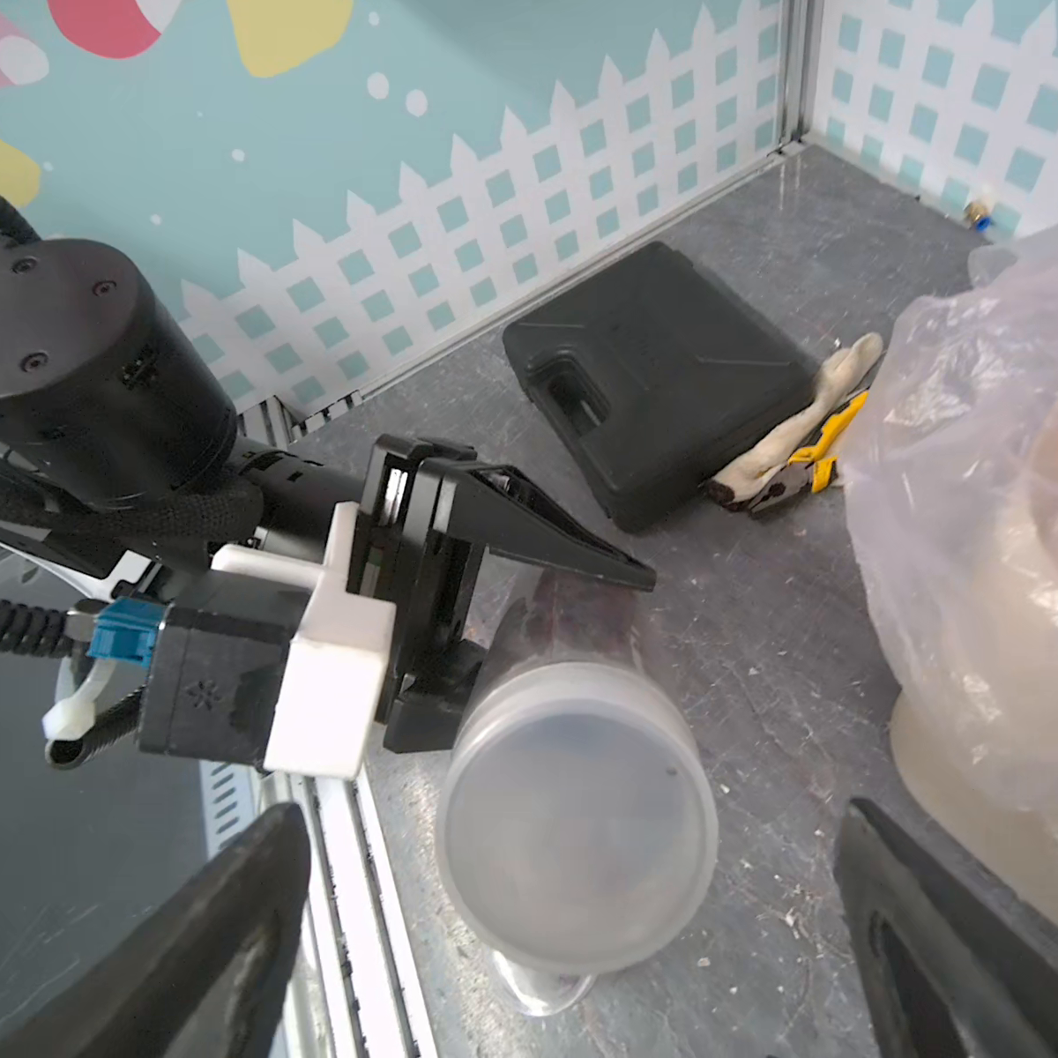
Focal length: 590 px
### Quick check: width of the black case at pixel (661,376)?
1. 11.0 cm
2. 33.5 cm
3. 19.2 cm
3

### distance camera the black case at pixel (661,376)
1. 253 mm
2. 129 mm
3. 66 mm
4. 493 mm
4

